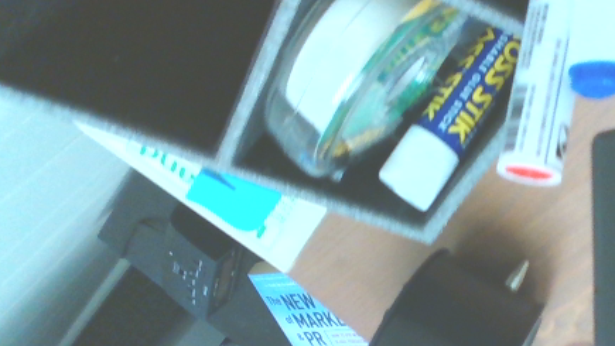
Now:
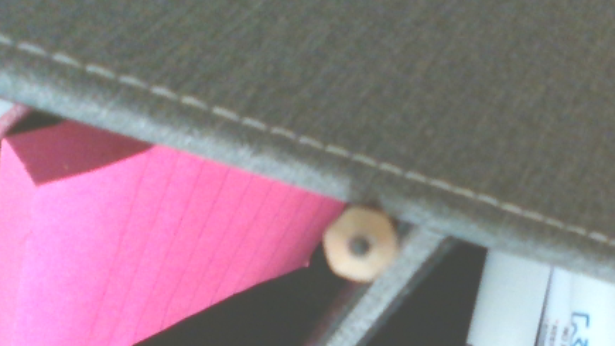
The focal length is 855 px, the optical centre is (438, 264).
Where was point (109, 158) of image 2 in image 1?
out of view
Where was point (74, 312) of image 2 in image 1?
out of view
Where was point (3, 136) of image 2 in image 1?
out of view
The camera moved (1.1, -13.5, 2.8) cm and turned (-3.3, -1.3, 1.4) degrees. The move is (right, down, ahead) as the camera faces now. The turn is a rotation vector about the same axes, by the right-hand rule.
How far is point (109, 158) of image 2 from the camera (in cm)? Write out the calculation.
In image 1: out of view, so can't triangulate
Estimated depth: about 15.7 cm
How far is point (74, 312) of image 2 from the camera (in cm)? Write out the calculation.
In image 1: out of view, so can't triangulate
Estimated depth: about 20.2 cm
